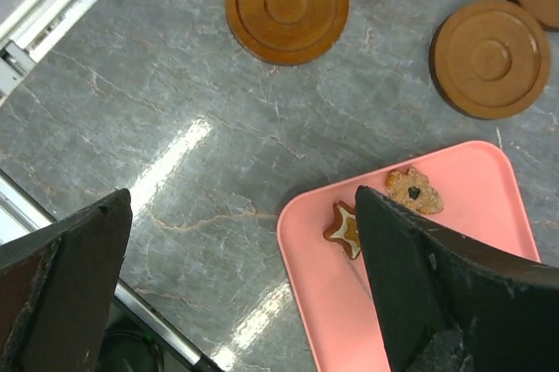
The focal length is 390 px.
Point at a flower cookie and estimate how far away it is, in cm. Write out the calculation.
Location: (410, 188)
Endpoints: (389, 174), (443, 209)
Apparent size = √((443 − 389)² + (209 − 174)²) = 64 px
True size ≈ 5.7 cm
Depth = focal length × true size ÷ apparent size = 390 × 5.7 ÷ 64 = 34.7 cm
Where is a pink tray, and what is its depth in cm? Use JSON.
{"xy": [472, 174], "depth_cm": 35.4}
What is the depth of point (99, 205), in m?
0.12
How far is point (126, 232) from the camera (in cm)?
14.5
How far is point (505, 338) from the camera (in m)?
0.06
